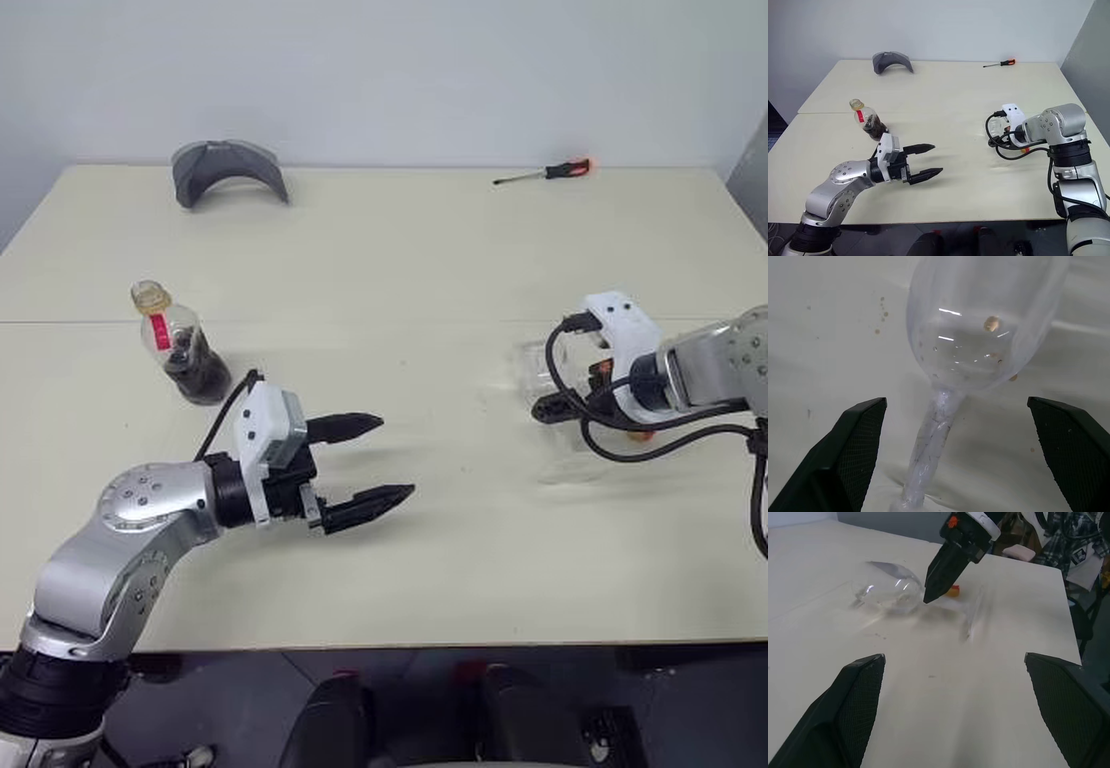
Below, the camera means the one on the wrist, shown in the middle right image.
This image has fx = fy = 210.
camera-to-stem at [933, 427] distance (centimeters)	12.3
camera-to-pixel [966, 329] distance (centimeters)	13.5
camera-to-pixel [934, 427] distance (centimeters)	12.2
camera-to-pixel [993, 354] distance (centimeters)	13.4
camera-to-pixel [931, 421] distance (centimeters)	12.4
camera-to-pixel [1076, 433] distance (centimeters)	6.9
